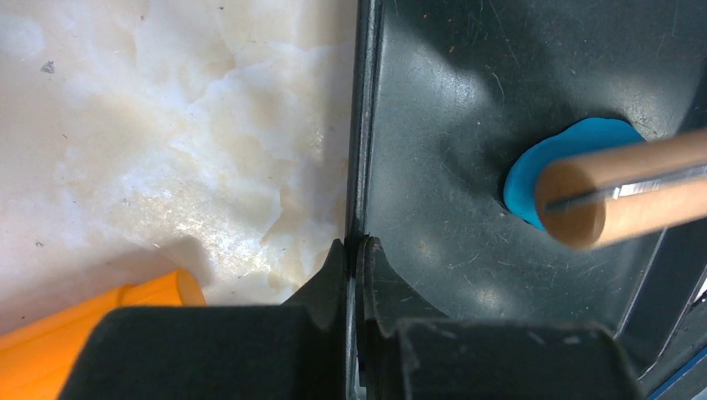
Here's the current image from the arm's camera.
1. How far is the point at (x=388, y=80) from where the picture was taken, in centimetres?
About 14.3 centimetres.
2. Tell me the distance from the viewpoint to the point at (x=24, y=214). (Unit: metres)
About 0.126 metres.
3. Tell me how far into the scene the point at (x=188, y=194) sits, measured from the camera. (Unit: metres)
About 0.140 metres.
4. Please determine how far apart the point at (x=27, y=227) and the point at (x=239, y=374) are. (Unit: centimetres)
About 14.7 centimetres.
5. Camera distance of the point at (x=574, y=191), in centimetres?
About 14.5 centimetres.
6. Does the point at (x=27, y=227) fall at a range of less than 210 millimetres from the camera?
Yes.
